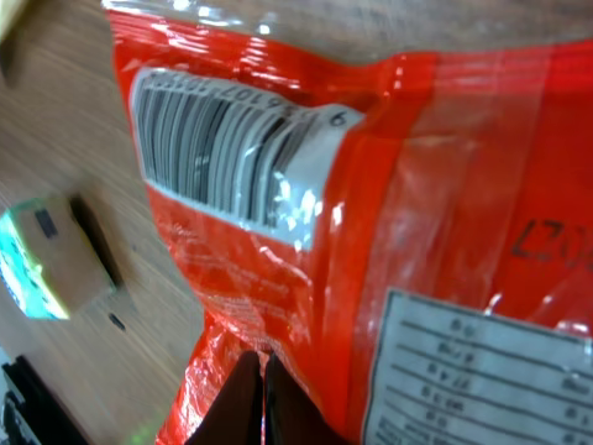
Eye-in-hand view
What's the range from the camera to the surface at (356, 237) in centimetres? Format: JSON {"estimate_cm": 6.2}
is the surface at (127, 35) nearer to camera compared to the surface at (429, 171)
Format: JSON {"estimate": false}
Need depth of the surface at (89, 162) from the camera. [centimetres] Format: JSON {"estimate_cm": 15.5}
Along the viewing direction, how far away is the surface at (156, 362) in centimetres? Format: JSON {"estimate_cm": 18.3}
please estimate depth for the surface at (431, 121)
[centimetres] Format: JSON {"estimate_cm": 6.5}
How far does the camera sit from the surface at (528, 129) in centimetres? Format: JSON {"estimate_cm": 6.0}
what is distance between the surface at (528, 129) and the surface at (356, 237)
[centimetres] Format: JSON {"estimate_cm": 2.9}
